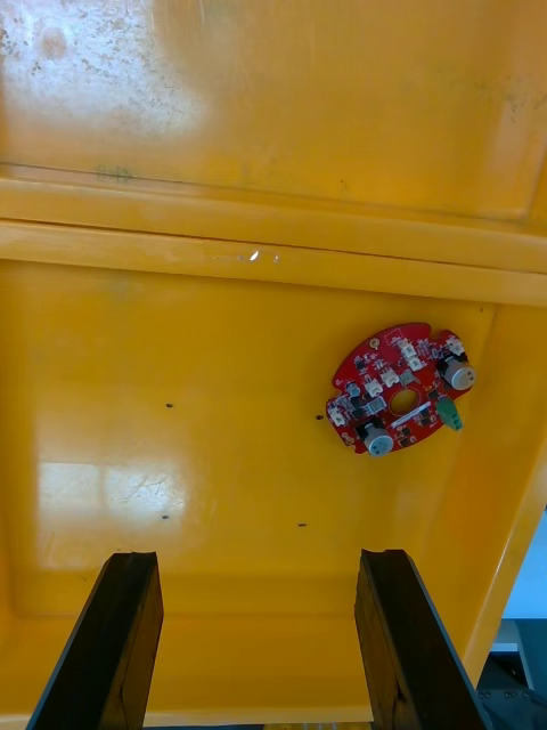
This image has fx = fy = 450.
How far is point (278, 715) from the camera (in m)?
0.293
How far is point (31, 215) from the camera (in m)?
0.172
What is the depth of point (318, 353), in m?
0.271
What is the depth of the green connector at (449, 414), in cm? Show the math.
Real size ≈ 2.2 cm
Opposite edges: (441, 398), (456, 429)
Apparent size = sqrt((456 - 441)^2 + (429 - 398)^2) = 34 px
Depth = focal length * real size / apparent size = 450 * 2.2 / 34 = 29.1 cm
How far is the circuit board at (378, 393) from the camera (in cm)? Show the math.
Real size ≈ 8.7 cm
Opposite edges: (327, 412), (468, 362)
Apparent size = sqrt((468 - 327)^2 + (412 - 362)^2) = 150 px
Depth = focal length * real size / apparent size = 450 * 8.7 / 150 = 26.1 cm
